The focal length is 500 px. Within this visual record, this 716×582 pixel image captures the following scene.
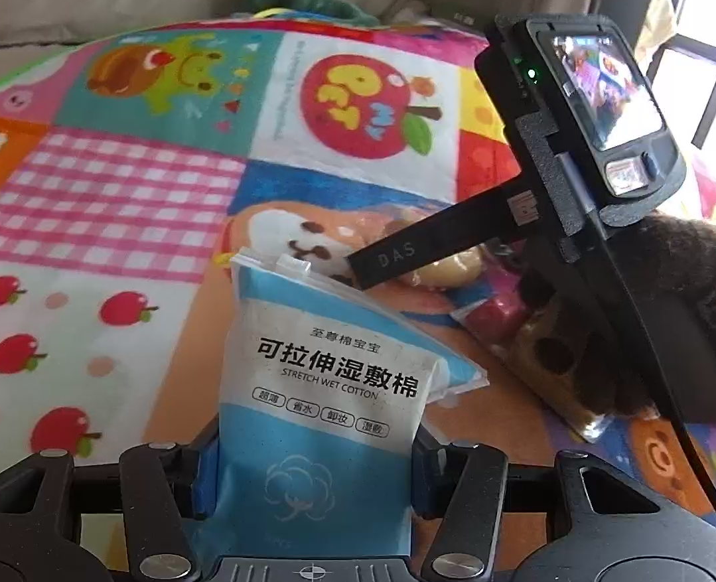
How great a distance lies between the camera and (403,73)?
1.644ft

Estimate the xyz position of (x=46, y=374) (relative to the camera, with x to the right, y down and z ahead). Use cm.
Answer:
(-14.8, 4.0, 20.2)

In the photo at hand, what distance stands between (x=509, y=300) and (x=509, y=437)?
10.0 cm

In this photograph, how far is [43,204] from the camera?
12.58 inches

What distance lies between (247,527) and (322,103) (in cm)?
43.0

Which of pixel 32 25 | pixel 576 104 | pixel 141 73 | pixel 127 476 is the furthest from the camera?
pixel 32 25

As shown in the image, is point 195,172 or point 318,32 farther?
point 318,32

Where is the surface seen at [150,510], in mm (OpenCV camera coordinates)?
(-33, 36, 70)

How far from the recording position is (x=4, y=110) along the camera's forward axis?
0.376 metres

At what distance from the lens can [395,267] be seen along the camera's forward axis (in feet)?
0.806

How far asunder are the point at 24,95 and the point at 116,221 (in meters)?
0.235

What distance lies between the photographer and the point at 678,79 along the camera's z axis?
2.479 metres

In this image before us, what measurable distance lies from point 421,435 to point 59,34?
1.297m

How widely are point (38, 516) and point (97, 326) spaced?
19.5 cm

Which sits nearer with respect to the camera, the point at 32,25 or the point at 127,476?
the point at 127,476

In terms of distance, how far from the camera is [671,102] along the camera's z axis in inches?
100.87

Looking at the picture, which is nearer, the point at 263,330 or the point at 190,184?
the point at 263,330

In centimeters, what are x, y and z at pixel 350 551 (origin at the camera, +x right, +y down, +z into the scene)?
(-0.1, 6.5, 11.2)

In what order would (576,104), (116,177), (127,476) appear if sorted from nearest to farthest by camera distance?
(127,476), (576,104), (116,177)

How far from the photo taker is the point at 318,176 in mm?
431

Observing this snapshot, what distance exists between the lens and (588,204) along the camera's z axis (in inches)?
6.36

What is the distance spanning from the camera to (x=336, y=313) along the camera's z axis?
0.125 meters

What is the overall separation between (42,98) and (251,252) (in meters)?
0.305
